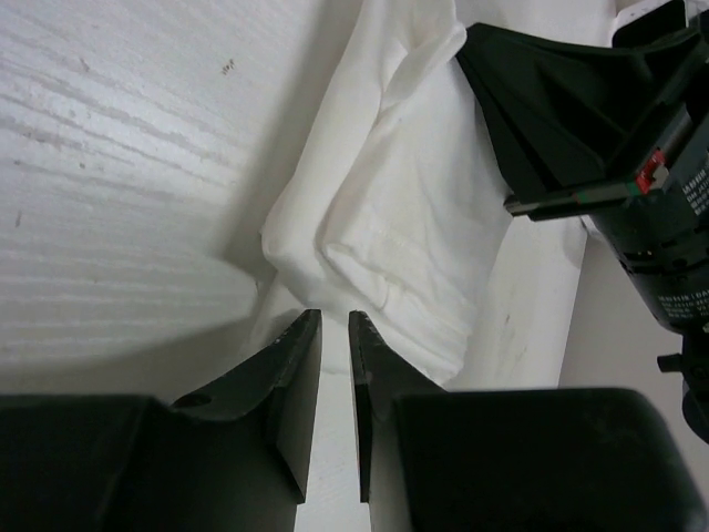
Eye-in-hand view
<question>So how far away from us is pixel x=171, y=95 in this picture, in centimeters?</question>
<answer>Approximately 10.5 cm.</answer>
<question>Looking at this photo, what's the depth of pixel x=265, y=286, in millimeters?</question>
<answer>That's 142 mm.</answer>
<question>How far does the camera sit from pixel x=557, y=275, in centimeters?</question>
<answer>The depth is 54.1 cm.</answer>
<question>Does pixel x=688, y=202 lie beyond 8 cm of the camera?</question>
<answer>Yes.</answer>
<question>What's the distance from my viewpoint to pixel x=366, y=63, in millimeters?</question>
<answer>Roughly 156 mm.</answer>
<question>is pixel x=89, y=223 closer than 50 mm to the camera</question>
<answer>No.</answer>
